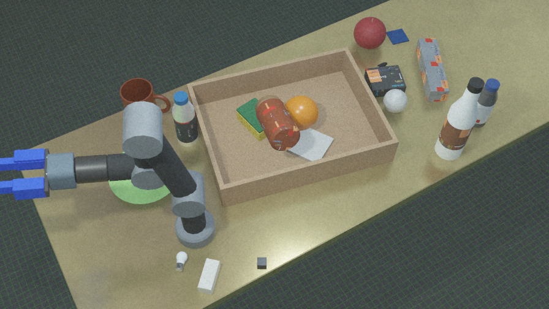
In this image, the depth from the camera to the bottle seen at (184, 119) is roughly 4.2 feet.
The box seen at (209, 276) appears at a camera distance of 3.8 feet.
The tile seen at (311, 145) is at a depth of 4.5 feet.
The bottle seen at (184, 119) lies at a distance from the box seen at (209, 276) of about 1.1 feet.
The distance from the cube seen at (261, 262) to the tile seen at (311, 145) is 1.0 feet.
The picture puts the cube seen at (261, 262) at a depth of 3.9 feet.
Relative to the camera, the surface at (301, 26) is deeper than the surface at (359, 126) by 4.6 feet.
